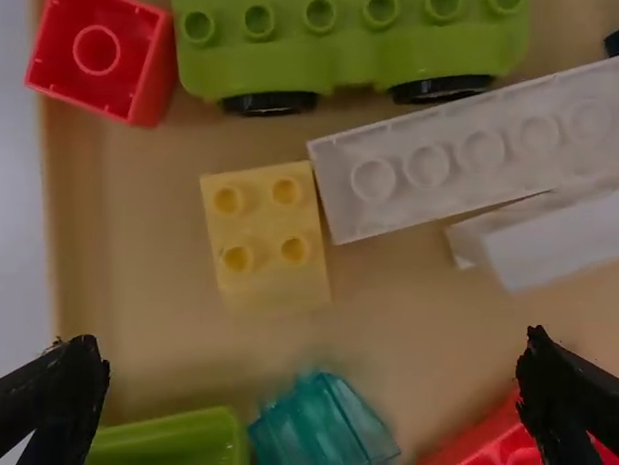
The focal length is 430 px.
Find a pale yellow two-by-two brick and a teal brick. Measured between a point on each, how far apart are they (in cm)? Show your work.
Pale yellow two-by-two brick: at (267, 234), depth: about 12.0 cm
Teal brick: at (326, 421), depth: about 14.0 cm
Offset across the image: about 6.5 cm
Depth offset = 14.0 - 12.0 = 2.0 cm
Straight-line distance = sqrt(offset across the image^2 + depth offset^2) = sqrt(6.5^2 + 2.0^2) = 6.8 cm
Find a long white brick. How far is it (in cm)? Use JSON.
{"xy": [471, 147], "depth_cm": 12.6}
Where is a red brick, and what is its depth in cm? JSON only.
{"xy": [101, 50], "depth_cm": 12.4}
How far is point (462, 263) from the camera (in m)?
0.138
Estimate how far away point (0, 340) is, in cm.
15.2
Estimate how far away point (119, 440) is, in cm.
14.0
